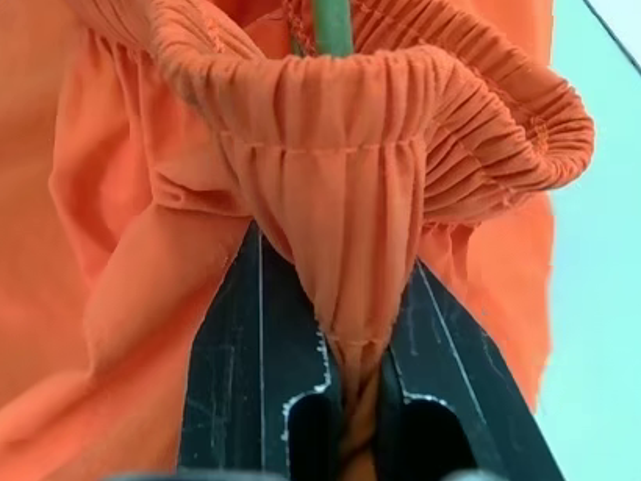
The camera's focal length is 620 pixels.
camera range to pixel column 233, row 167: 67 millimetres
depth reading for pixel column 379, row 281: 67 millimetres
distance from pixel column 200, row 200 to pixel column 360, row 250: 43 millimetres
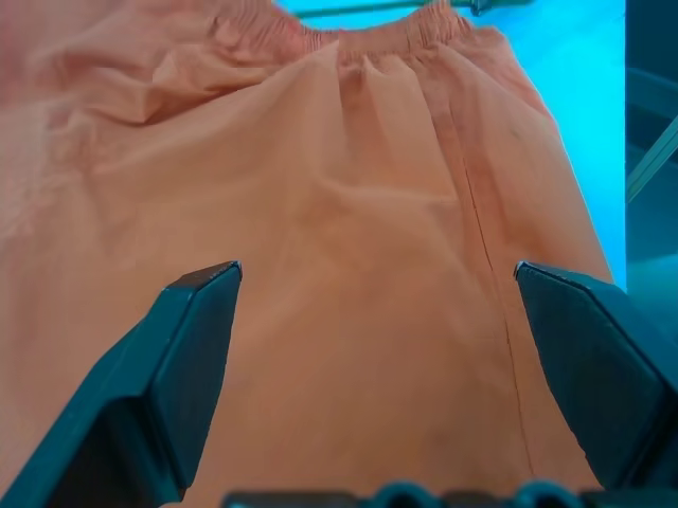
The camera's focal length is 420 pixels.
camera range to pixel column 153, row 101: 238 millimetres
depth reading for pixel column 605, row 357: 71 millimetres
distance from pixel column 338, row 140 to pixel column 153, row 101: 117 millimetres
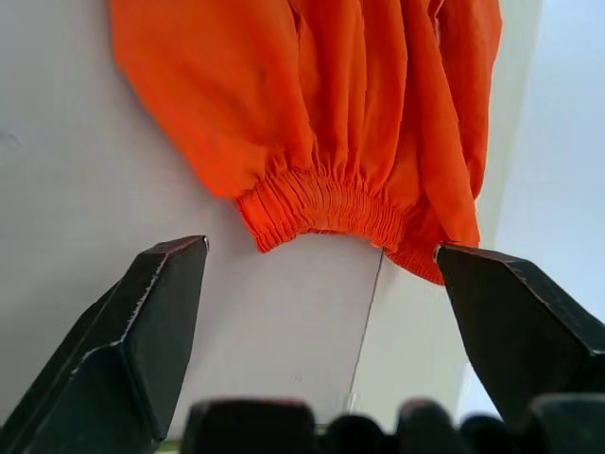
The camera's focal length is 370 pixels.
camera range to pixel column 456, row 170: 187 millimetres
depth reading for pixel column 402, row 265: 211 millimetres
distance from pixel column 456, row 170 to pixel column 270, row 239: 105 millimetres
